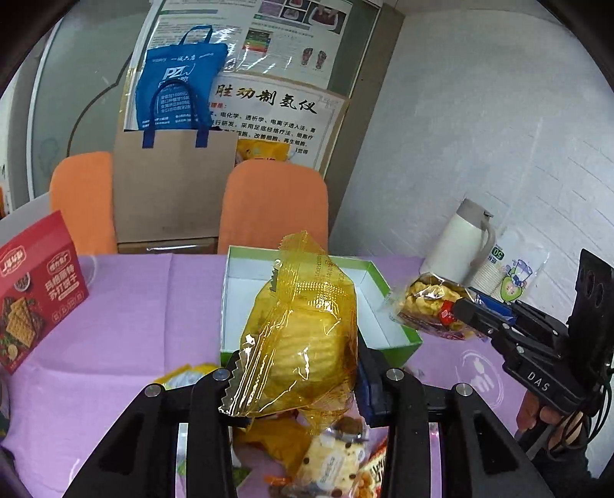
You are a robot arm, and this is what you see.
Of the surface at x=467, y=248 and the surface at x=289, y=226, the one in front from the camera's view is the surface at x=467, y=248.
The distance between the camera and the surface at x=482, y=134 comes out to 47.5 cm.
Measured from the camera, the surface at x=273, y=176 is 68.3 cm away.
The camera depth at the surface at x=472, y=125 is 49.4 cm.
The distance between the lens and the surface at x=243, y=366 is 7.9 cm.
